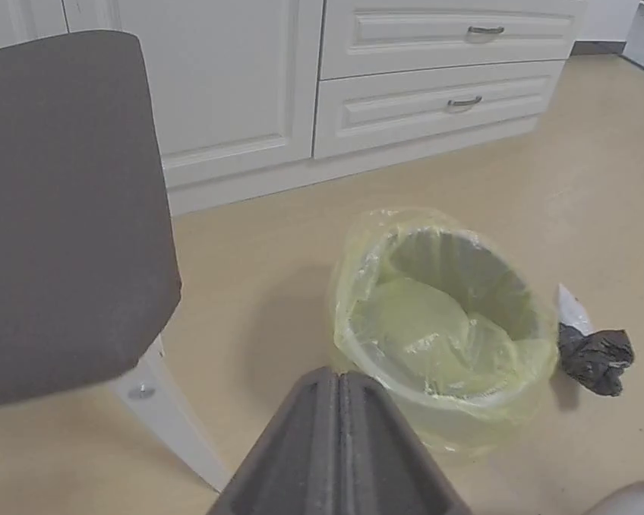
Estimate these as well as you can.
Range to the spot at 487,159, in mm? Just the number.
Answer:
1010
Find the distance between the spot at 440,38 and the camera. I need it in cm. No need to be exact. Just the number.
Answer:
70
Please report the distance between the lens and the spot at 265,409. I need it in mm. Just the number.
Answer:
560
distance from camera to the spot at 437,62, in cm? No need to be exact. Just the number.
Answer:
75
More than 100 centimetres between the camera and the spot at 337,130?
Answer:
No
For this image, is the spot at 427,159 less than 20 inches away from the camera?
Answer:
No
